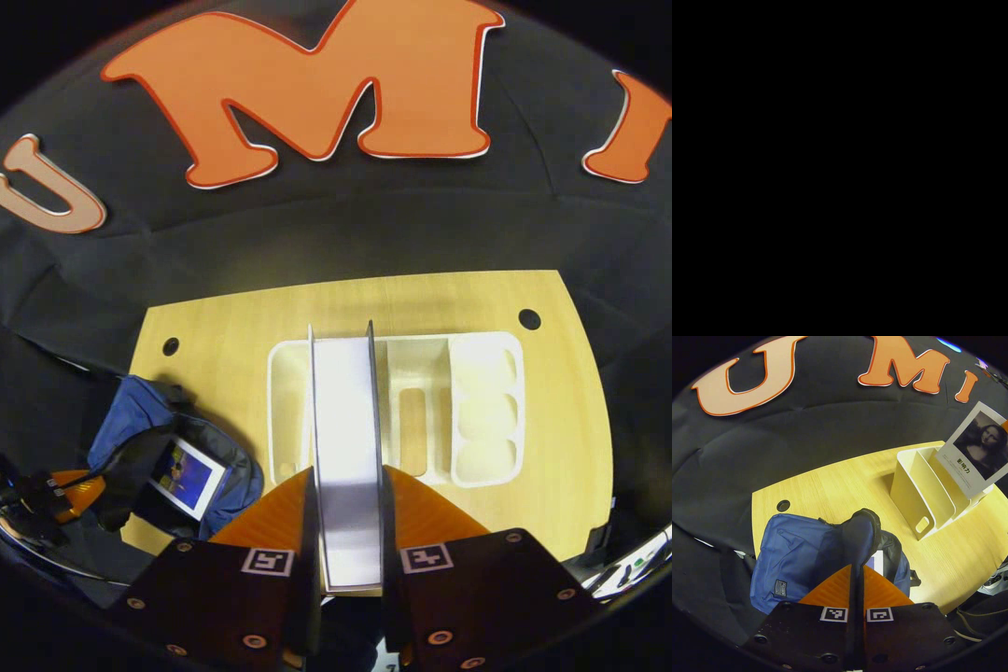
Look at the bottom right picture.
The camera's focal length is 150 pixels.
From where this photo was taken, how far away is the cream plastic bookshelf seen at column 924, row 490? Approx. 0.432 metres
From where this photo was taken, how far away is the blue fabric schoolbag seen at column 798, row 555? Approx. 0.340 metres
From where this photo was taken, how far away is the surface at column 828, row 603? Approx. 0.078 metres
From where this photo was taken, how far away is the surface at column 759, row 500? Approx. 0.599 metres
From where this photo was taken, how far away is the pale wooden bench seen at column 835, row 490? Approx. 0.578 metres
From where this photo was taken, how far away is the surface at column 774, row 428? Approx. 0.387 metres
